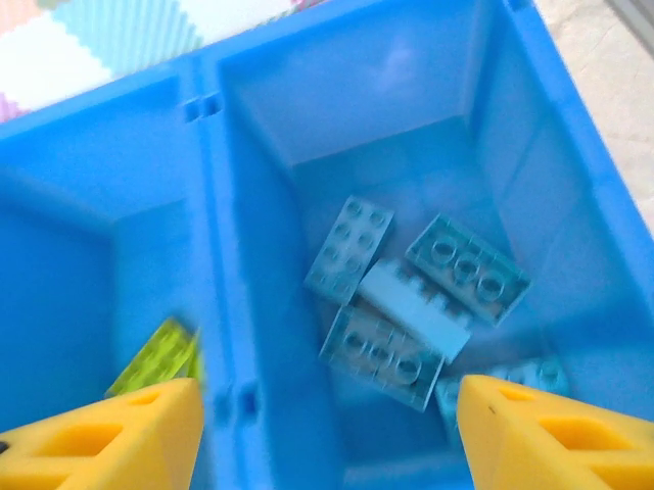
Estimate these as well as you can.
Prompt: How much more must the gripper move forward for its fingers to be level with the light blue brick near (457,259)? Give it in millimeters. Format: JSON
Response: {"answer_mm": 136}

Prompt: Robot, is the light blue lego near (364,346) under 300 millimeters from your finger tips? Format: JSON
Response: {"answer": true}

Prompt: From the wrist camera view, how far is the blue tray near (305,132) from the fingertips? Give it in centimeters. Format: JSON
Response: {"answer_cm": 20.2}

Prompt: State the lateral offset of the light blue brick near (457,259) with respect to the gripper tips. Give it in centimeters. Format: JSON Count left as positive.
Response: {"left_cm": -7.5}

